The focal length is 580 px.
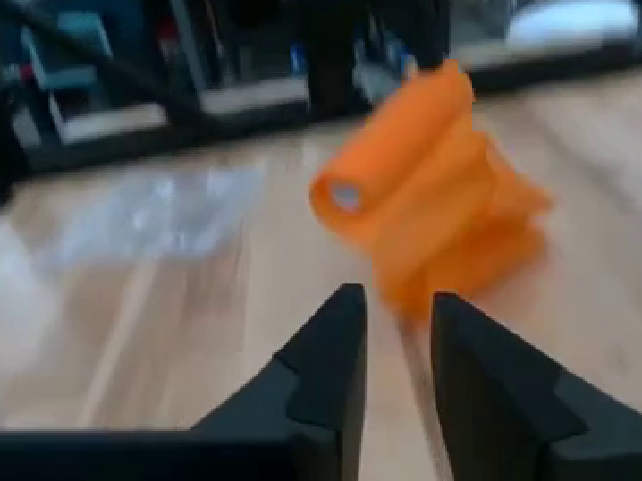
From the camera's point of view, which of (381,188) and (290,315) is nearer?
(381,188)

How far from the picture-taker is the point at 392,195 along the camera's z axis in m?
0.296

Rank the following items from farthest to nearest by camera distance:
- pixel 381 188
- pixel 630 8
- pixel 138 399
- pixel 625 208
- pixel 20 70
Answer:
pixel 20 70
pixel 630 8
pixel 625 208
pixel 138 399
pixel 381 188

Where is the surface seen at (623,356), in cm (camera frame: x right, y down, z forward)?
(15.0, 5.8, 28.3)

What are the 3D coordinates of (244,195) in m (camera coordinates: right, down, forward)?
(-0.066, -0.039, 0.504)

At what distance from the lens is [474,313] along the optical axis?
93 millimetres

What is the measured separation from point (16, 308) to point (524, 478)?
426 millimetres

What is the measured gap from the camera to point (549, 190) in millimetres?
426

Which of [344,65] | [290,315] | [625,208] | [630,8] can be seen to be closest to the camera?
[290,315]

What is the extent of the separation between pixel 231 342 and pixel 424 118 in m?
0.170

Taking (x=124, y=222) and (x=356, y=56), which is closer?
(x=124, y=222)

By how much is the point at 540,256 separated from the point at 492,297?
51 mm

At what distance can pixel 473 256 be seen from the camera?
34.0cm

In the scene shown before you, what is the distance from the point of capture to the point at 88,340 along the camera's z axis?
1.228ft

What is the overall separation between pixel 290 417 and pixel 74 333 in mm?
358

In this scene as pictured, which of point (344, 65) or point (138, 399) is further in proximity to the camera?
point (344, 65)

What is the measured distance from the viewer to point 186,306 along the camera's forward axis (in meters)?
0.387

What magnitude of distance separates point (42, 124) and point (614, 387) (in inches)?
96.91

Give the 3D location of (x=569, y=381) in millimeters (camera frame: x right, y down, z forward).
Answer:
(31, 17, 70)

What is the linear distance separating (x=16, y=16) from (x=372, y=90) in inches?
13.79

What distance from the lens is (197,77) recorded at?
2460 mm

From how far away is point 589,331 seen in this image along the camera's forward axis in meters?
0.301

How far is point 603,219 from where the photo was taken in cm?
38.3
